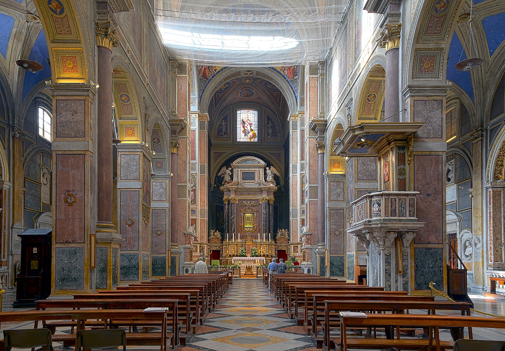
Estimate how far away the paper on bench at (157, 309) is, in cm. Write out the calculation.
Edge pixels: (144, 309), (168, 309)
Actual span ~ 25.4 cm
Span in pixels = 168 - 144 = 24 px
Focal length ~ 520 px
Depth = focal length * actual span / span in pixels = 520 * 25.4 / 24 = 550.3 cm
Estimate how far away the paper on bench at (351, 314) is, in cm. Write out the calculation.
Edge pixels: (338, 313), (366, 315)
Actual span ~ 28.3 cm
Span in pixels = sqrt((366 - 338)**2 + (315 - 313)**2) = 28 px
Depth = focal length * actual span / span in pixels = 520 * 28.3 / 28 = 525.6 cm
